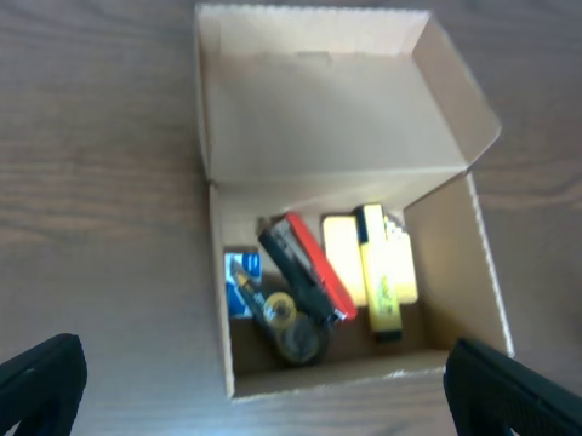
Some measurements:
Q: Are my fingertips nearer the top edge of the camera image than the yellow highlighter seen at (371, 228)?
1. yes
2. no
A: 2
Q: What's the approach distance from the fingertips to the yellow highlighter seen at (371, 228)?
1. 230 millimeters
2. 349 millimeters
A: 1
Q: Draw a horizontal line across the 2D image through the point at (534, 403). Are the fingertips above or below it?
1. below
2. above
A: 2
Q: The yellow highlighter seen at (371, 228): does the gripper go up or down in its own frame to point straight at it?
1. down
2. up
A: 1
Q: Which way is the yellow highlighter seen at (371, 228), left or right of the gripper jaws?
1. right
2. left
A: 1
